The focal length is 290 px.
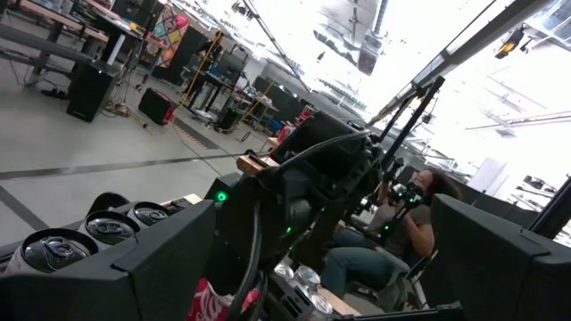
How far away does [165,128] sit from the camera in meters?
4.414

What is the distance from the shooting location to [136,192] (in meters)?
2.483

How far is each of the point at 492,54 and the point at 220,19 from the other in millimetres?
4415

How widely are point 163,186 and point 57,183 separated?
901mm

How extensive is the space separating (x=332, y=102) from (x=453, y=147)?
2151 mm

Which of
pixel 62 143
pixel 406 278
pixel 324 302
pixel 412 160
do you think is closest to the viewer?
pixel 324 302

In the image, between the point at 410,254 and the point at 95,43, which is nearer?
the point at 410,254

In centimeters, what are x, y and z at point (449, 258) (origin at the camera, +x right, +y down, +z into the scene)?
(5.3, 3.1, 9.4)

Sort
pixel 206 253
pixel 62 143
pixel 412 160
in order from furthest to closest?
pixel 412 160 > pixel 62 143 > pixel 206 253

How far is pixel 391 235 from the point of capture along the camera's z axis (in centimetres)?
189.1

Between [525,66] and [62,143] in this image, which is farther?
[525,66]

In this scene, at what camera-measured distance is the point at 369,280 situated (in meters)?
1.862

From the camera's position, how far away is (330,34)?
4.976 meters

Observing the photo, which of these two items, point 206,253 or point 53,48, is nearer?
point 206,253

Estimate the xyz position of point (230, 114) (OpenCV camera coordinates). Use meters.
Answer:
(-1.105, -0.942, 5.640)

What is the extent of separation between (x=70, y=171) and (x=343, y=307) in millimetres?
2339

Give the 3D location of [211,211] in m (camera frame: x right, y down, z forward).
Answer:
(-0.027, 0.018, 0.104)

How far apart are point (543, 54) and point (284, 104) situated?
3.774 meters

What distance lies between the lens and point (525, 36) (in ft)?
8.430

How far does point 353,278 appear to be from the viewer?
74.27 inches

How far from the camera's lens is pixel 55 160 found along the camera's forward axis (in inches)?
88.76

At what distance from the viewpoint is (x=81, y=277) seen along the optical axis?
47 millimetres

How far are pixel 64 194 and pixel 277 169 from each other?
90.51 inches
